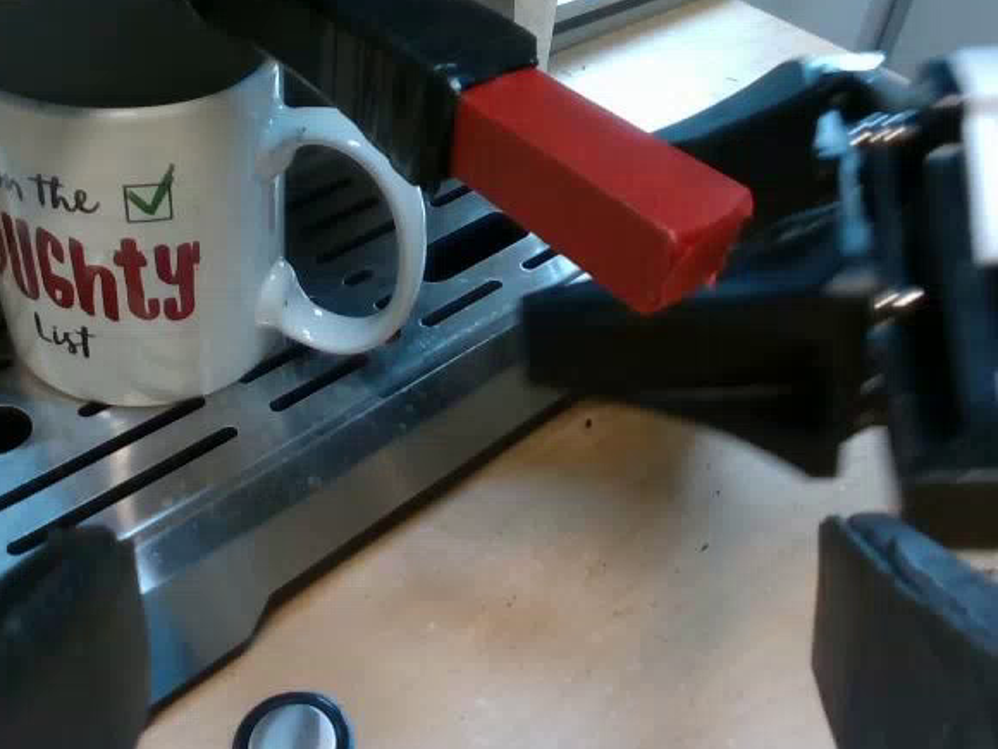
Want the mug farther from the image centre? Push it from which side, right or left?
right
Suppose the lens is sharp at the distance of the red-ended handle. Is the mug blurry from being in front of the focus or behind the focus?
behind the focus
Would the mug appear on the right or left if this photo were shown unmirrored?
left
